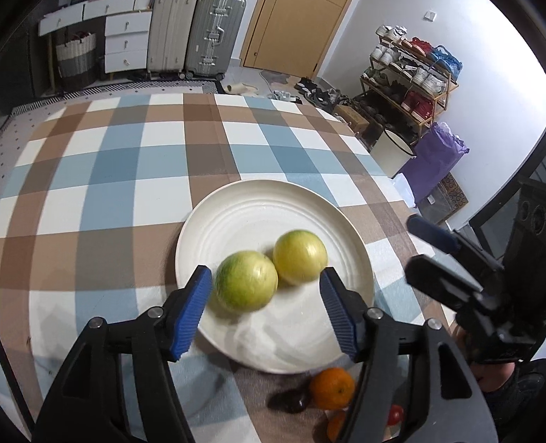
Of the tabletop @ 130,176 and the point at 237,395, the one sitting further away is the tabletop @ 130,176.
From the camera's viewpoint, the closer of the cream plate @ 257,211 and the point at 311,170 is the cream plate @ 257,211.
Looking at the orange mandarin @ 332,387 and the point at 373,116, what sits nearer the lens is the orange mandarin @ 332,387.
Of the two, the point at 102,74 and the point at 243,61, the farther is the point at 243,61.
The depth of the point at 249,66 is 176.8 centimeters.
